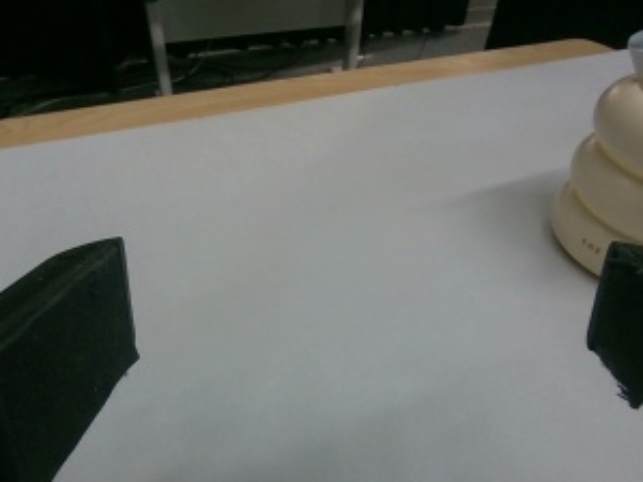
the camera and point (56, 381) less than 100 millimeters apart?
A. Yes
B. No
A.
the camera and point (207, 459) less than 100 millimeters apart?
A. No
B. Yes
A.
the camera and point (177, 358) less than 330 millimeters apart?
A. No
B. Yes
B.
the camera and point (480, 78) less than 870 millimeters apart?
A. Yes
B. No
A.
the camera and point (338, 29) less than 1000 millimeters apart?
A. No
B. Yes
A.
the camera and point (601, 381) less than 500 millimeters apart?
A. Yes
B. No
A.
